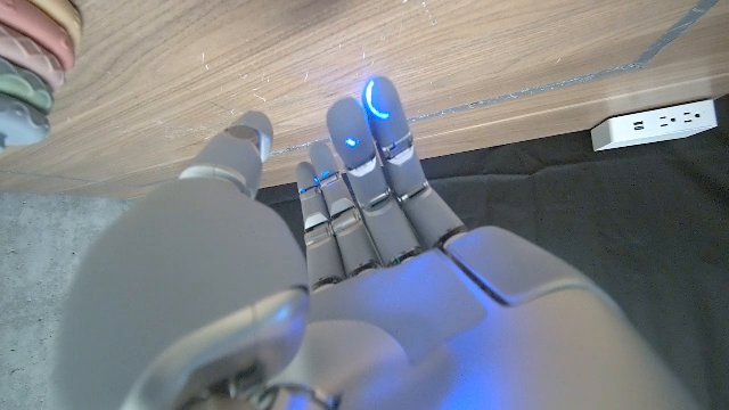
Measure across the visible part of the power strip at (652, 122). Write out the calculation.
True size ≈ 5.5 cm
Endpoints: (650, 111), (656, 141)
Apparent size = √((656 − 650)² + (141 − 111)²) = 31 px
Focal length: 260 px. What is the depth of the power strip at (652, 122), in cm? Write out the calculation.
Depth = focal length × true size ÷ apparent size = 260 × 5.5 ÷ 31 = 46.1 cm
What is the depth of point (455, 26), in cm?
22.4
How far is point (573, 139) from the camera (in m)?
0.547
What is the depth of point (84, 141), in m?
0.390
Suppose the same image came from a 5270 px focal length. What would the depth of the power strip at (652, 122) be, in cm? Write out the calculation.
Depth = focal length × true size ÷ apparent size = 5270 × 5.5 ÷ 31 = 935.0 cm
